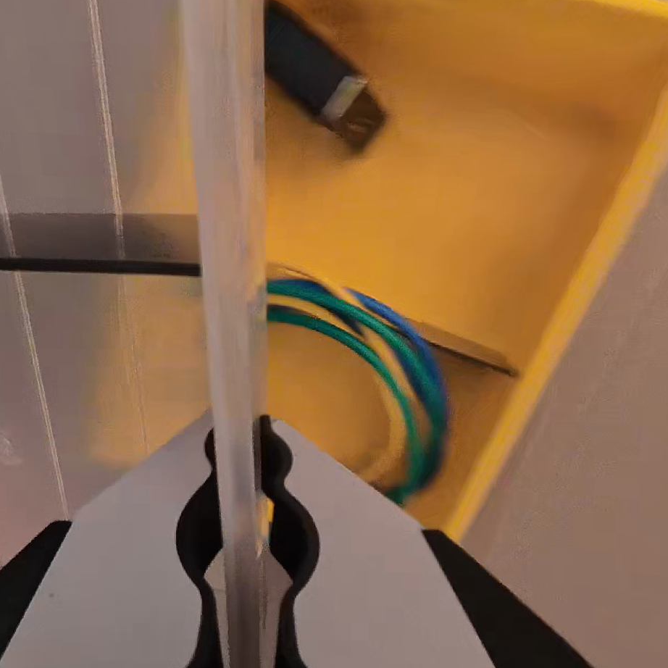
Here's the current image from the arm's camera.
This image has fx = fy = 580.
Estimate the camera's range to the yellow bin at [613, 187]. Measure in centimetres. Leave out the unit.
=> 28.5
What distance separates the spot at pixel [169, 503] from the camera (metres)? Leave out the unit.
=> 0.094
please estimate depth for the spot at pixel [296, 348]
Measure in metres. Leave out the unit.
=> 0.411
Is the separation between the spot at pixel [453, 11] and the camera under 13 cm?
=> No
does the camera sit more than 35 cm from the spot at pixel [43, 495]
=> No
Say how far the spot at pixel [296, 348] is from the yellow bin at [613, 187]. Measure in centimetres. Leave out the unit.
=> 20.3
